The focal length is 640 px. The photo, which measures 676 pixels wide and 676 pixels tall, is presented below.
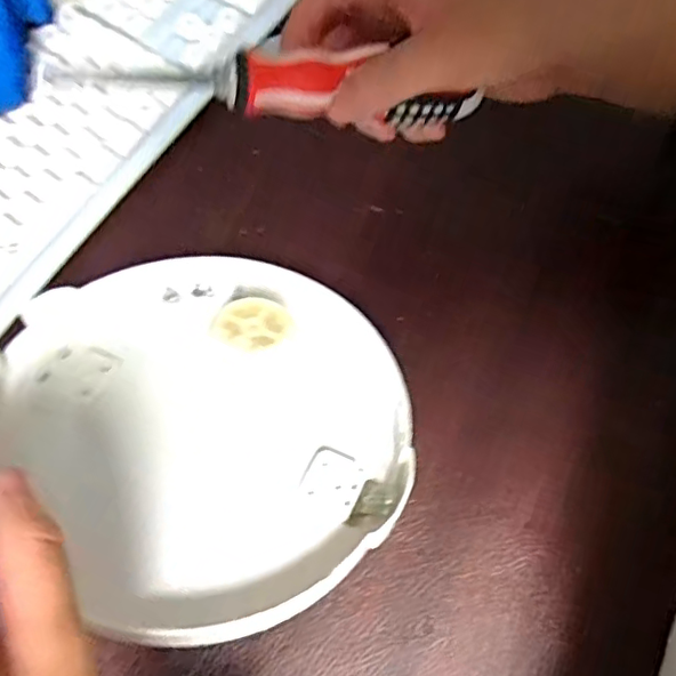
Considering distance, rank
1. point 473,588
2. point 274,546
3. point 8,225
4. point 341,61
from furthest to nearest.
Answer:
point 8,225 → point 473,588 → point 274,546 → point 341,61

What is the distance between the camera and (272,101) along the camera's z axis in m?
0.266

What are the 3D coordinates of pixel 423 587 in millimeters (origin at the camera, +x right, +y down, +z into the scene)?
(44, 130, 334)

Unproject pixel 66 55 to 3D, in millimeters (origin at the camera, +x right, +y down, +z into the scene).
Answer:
(-187, -195, 443)

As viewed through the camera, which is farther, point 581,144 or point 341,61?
point 581,144

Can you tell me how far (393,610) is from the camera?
1.086 ft

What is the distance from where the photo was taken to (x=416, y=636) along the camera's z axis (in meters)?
0.326

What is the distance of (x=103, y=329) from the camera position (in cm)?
36.4

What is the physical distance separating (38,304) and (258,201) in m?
0.148

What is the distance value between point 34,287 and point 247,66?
0.213 meters

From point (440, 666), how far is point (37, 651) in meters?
0.224

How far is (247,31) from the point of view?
448 mm

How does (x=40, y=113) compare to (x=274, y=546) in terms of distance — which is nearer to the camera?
(x=274, y=546)

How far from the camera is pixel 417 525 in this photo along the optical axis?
345 millimetres

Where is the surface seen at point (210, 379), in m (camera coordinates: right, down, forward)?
(-0.072, 0.024, 0.364)

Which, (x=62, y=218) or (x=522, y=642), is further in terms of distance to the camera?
(x=62, y=218)

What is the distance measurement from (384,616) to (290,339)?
156 millimetres

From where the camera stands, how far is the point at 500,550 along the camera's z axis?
338 mm

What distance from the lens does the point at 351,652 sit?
0.325 meters

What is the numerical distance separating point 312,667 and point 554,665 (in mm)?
120

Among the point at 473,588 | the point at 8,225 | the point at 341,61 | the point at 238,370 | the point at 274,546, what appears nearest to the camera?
the point at 341,61

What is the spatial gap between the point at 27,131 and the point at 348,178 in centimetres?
21.6

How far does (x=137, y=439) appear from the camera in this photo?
32.9cm
